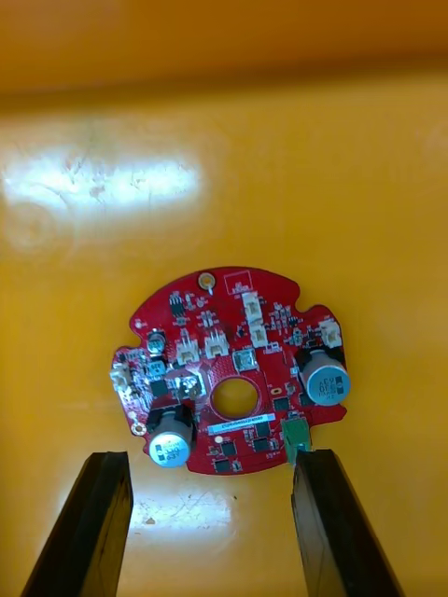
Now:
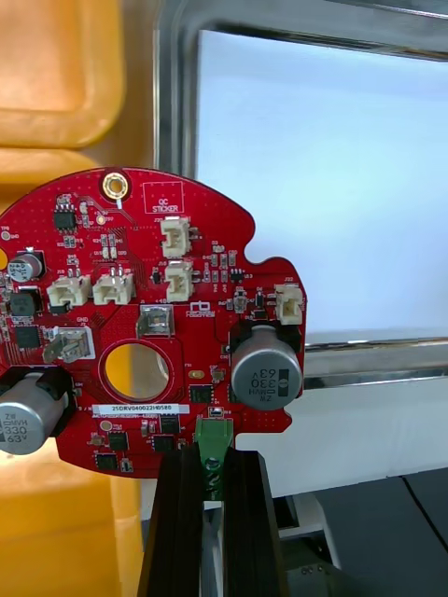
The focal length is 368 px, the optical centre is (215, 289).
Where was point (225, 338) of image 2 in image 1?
moved
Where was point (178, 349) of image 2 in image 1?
moved
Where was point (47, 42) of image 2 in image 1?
out of view
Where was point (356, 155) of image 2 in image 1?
out of view
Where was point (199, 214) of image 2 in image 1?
moved
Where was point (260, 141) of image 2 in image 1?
out of view
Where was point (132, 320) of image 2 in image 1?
moved
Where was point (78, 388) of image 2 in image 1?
moved
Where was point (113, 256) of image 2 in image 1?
moved
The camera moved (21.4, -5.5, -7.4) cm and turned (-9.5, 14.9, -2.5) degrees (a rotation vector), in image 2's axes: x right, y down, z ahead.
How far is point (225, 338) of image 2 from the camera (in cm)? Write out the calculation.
Match in image 1: it moved, so can't triangulate
Depth ≈ 11.1 cm
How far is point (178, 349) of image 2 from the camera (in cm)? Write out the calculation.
Match in image 1: it moved, so can't triangulate
Depth ≈ 11.1 cm
